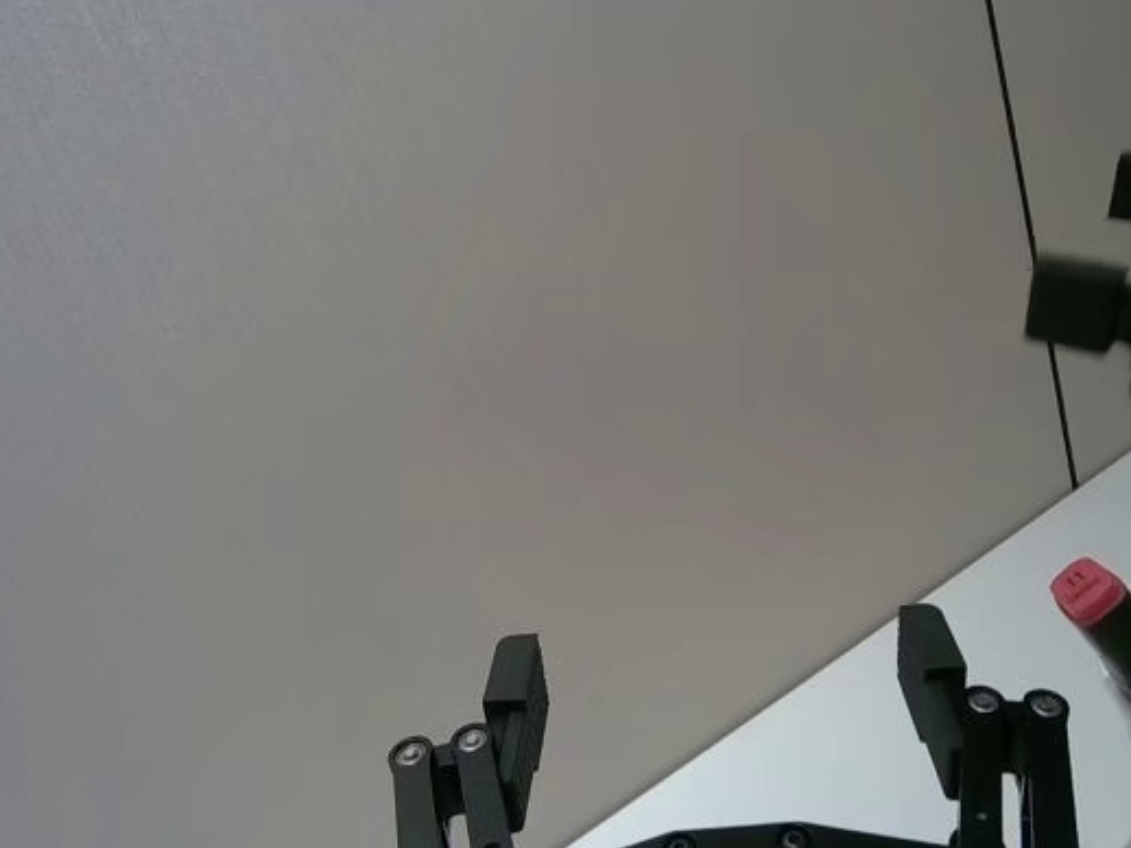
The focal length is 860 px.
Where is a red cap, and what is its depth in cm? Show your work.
Position in the image: (1088, 593)
Endpoints: (1064, 613), (1108, 570)
Size in the image = √((1108 - 1064)² + (613 - 570)²) = 62 px
Real size ≈ 1.4 cm
Depth = focal length · real size / size in the image = 860 · 1.4 / 62 = 19.4 cm
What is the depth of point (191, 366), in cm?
28.3
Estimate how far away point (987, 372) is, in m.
0.464
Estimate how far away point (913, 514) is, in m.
0.450
